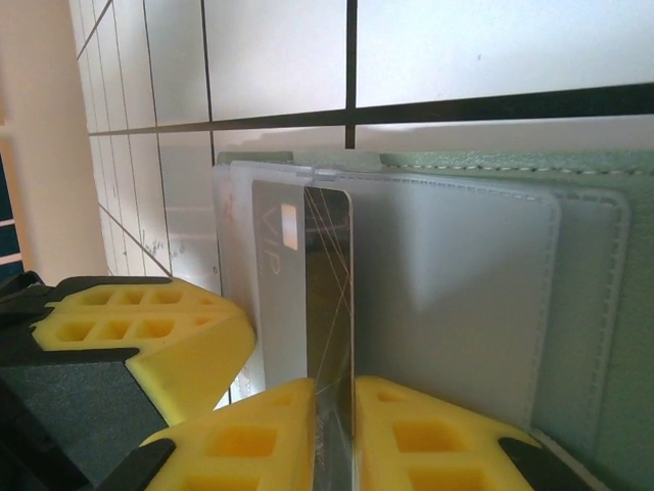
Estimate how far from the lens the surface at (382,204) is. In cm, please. 8.4 cm.
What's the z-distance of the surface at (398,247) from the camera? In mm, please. 82 mm.
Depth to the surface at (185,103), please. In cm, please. 20.3 cm.
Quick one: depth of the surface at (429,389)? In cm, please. 8.2 cm.
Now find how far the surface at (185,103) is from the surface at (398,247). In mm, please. 166 mm.
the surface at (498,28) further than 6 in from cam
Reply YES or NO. NO.
